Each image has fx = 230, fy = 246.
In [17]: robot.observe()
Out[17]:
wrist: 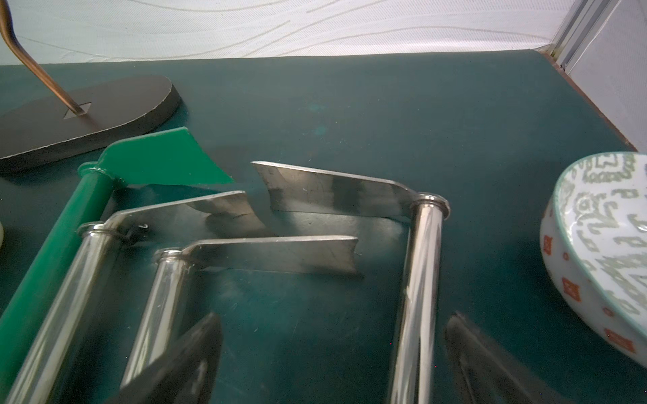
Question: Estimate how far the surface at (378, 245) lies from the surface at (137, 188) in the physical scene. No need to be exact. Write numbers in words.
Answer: nine inches

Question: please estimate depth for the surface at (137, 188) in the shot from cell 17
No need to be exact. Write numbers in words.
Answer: nine inches

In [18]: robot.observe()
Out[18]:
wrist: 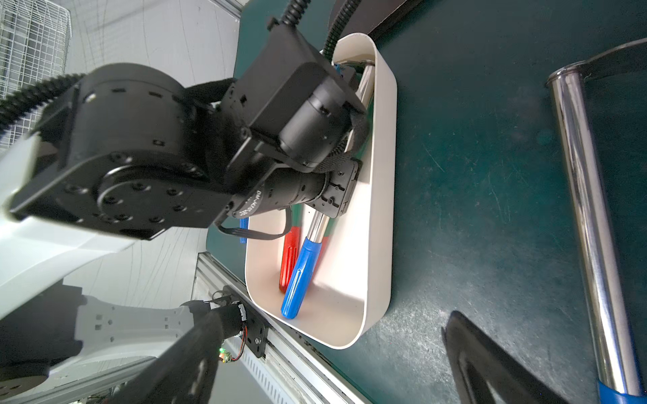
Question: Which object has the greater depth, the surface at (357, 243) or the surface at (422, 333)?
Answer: the surface at (357, 243)

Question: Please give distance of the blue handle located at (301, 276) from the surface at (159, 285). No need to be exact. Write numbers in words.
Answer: twenty-two inches

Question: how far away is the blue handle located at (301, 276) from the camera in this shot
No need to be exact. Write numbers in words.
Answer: thirteen inches

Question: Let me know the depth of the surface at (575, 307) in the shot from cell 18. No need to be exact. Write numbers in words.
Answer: eight inches

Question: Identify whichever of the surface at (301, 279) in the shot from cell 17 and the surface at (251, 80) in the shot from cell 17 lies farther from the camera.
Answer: the surface at (251, 80) in the shot from cell 17

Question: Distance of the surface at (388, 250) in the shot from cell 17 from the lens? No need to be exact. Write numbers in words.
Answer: seven inches

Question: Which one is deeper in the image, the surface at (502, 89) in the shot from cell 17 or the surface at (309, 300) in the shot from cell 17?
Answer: the surface at (502, 89) in the shot from cell 17

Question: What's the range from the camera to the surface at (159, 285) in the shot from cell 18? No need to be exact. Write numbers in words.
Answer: twenty-five inches

